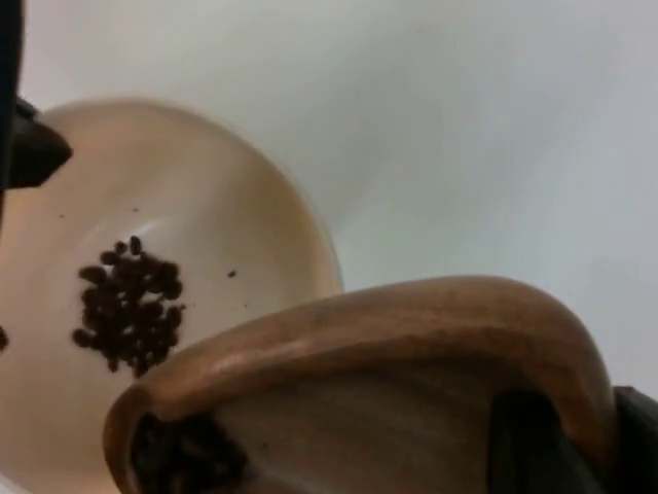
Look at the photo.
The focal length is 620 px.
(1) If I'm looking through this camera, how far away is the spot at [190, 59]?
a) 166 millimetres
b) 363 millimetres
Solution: b) 363 millimetres
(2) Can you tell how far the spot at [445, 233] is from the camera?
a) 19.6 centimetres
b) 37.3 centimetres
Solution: b) 37.3 centimetres
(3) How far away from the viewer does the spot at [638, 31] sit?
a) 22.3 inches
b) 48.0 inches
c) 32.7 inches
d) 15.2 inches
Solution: d) 15.2 inches
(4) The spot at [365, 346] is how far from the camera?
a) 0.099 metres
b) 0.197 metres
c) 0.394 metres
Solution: a) 0.099 metres
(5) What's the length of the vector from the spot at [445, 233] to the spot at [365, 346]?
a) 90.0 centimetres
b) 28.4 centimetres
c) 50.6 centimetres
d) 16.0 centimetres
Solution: b) 28.4 centimetres
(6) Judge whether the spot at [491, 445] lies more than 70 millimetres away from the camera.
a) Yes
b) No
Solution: a) Yes
